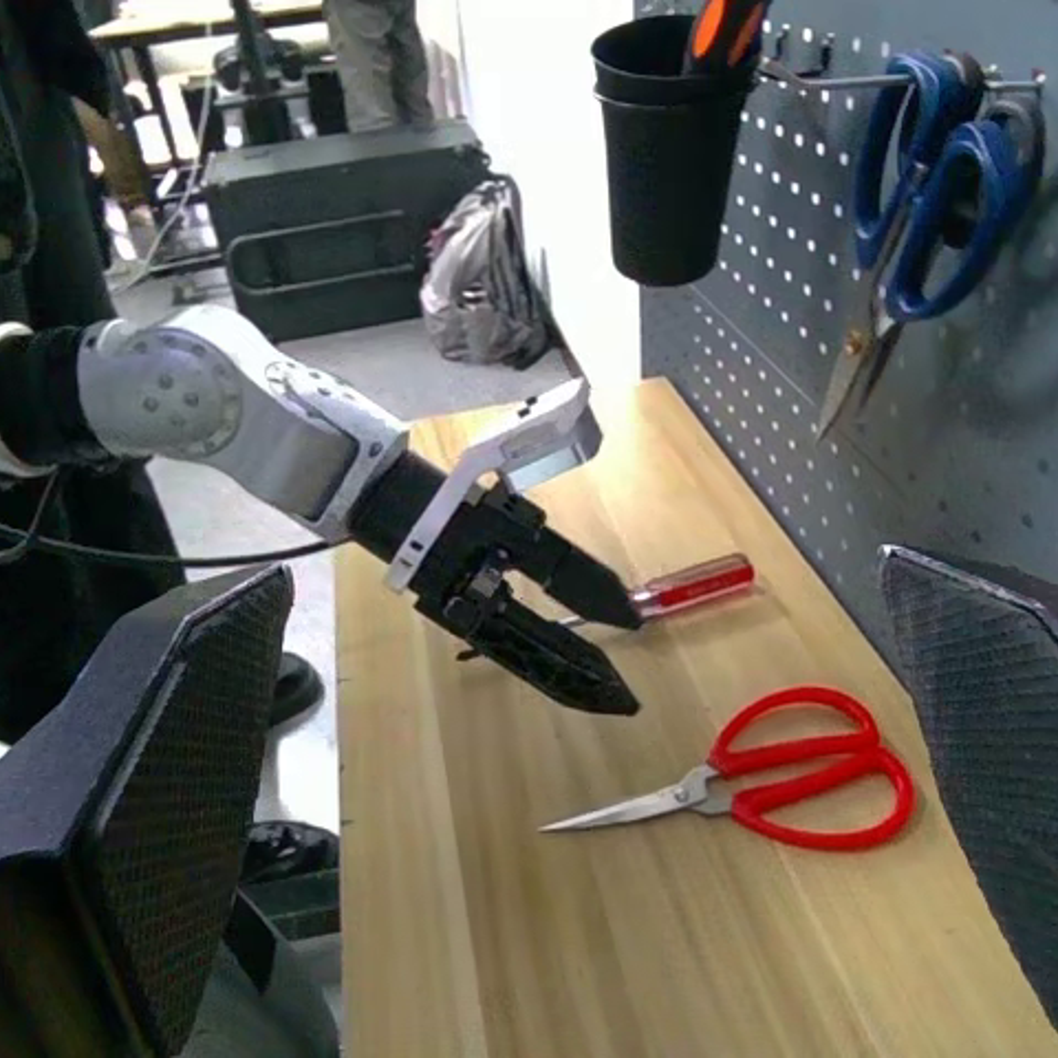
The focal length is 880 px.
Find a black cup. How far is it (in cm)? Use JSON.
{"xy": [668, 120], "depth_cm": 39.7}
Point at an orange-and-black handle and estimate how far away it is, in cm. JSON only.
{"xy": [724, 42], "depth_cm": 36.7}
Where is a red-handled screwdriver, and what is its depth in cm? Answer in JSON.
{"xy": [719, 578], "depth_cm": 50.3}
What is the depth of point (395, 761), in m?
0.442
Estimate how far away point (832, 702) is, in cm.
43.1
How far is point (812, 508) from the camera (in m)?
0.552
